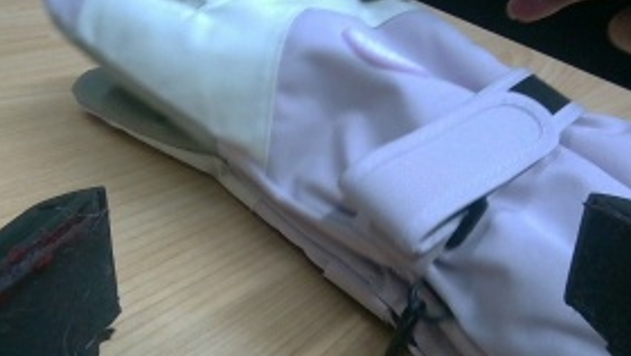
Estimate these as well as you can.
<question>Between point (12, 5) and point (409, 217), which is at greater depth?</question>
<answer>point (12, 5)</answer>
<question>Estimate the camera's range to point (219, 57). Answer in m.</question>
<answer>0.181</answer>
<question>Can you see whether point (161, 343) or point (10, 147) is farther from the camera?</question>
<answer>point (10, 147)</answer>
